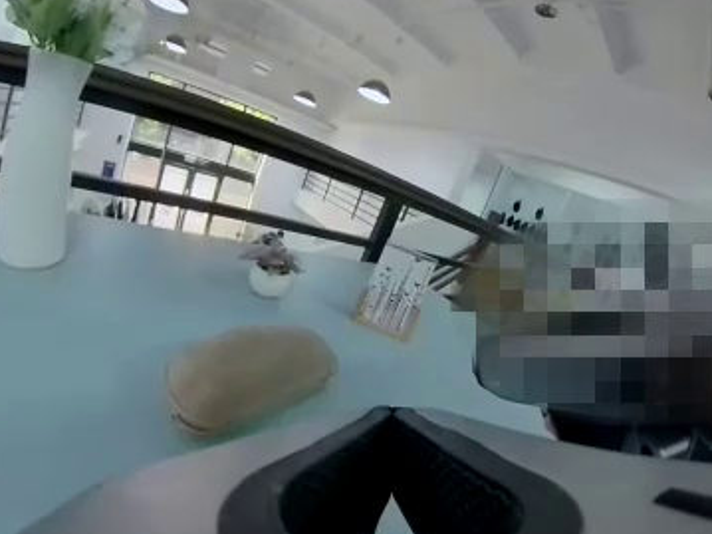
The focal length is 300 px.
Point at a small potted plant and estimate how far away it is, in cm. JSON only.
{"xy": [276, 263], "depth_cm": 40.6}
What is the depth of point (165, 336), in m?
0.26
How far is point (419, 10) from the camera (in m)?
3.43
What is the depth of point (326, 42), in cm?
461.2
